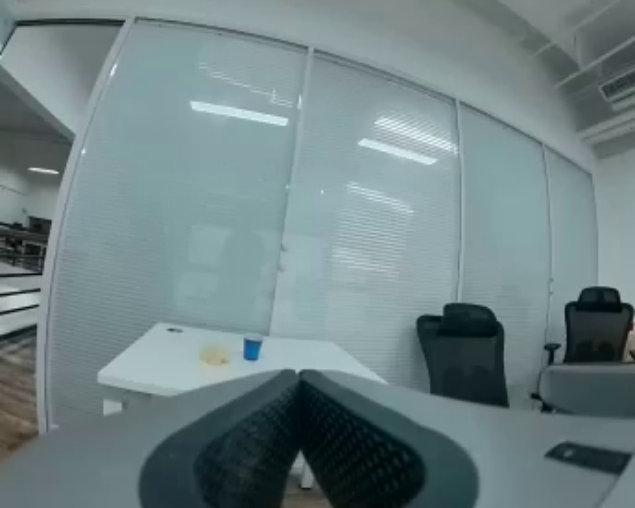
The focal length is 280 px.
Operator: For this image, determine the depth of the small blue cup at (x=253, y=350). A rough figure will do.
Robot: 3 ft
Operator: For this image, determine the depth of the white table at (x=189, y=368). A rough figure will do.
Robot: 2 ft
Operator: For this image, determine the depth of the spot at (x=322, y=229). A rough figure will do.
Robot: 4 ft
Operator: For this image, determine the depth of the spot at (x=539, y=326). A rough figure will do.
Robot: 6 ft
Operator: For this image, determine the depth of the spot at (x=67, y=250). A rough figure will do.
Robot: 3 ft
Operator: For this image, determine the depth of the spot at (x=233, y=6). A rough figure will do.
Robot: 4 ft
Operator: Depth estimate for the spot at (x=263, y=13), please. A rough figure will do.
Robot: 4 ft
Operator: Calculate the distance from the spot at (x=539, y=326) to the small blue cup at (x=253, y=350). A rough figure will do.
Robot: 7 ft
